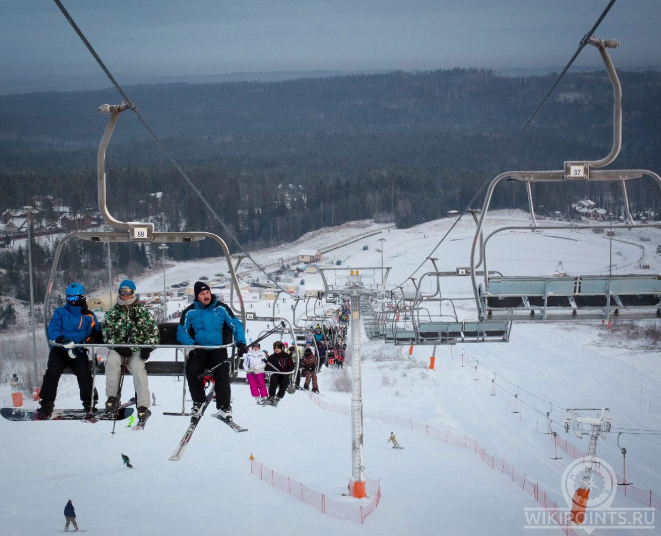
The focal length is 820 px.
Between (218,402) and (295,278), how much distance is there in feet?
213

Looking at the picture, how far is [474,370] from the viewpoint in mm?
37469

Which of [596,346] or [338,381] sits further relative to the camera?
[596,346]

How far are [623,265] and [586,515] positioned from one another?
55.2 metres

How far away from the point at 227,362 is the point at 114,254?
240ft

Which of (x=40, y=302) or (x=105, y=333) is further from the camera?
(x=40, y=302)

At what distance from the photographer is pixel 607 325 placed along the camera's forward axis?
53000 millimetres

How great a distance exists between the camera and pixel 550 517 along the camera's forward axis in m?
19.0

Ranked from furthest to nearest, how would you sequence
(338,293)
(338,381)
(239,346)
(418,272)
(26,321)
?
1. (418,272)
2. (26,321)
3. (338,381)
4. (338,293)
5. (239,346)

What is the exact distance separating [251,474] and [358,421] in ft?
17.9

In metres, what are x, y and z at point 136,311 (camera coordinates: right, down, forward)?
(-1.97, 0.44, 8.31)

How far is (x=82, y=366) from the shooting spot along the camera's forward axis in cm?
858

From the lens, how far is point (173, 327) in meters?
9.35

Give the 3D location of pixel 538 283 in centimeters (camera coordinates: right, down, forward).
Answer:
(248, 19, 980)

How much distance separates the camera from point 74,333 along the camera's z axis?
8383 millimetres

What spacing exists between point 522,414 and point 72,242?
1878 inches

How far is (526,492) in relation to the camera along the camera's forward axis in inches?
811

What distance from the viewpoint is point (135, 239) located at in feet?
26.5

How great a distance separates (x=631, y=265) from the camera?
71.4m

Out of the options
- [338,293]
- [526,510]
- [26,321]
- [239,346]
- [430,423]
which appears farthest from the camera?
[26,321]

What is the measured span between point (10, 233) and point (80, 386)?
69821mm

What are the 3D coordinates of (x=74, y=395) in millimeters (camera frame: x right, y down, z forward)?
(-8858, 4393, 28328)

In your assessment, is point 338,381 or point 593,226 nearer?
point 593,226
